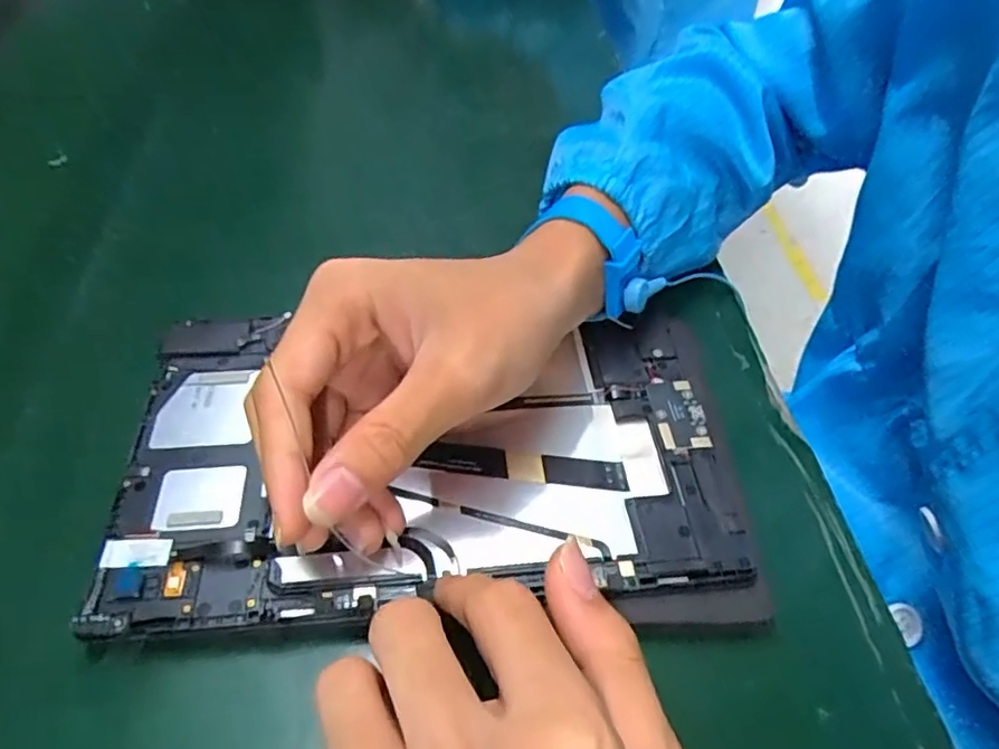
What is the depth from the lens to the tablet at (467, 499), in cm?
27.3
